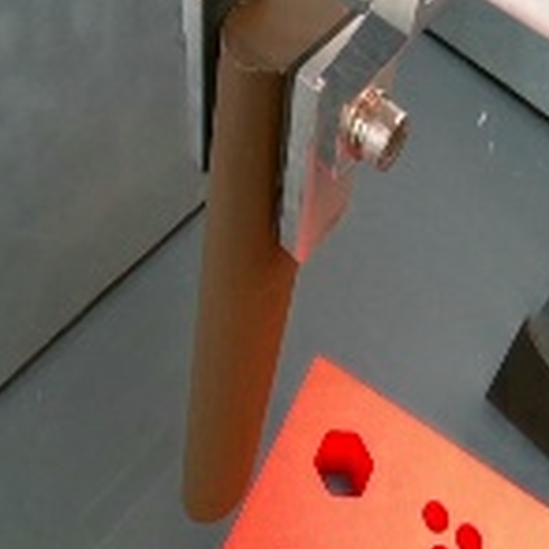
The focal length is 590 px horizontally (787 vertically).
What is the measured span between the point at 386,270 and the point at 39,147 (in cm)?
28.2

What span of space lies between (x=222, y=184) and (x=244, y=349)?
0.146ft

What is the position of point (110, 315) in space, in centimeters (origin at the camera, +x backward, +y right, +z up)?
(-45.8, -13.1, -2.5)

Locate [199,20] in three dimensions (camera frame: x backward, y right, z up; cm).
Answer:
(-12.7, -1.6, 4.1)

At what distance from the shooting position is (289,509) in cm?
34.1

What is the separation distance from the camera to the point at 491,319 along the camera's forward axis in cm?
47.0

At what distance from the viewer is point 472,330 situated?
1.524 feet

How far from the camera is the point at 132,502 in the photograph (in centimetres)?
38.8

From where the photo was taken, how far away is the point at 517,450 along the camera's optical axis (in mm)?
419

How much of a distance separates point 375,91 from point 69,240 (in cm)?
37.7

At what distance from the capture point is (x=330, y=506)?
344mm

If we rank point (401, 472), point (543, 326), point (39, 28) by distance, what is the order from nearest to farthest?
point (401, 472)
point (39, 28)
point (543, 326)

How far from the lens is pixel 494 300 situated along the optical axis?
0.479 m

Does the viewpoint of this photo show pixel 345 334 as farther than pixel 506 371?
Yes

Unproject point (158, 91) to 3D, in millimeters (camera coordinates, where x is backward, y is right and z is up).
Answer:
(-479, -96, 113)

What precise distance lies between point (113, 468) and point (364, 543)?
17.6cm

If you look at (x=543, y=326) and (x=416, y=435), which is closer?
(x=416, y=435)

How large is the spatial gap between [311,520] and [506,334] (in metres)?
0.214

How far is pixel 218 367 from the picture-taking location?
177mm

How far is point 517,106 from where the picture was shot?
58.9 centimetres

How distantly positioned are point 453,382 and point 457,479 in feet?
0.317

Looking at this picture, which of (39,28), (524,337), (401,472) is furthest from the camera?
(39,28)

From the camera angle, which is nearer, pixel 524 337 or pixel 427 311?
pixel 524 337
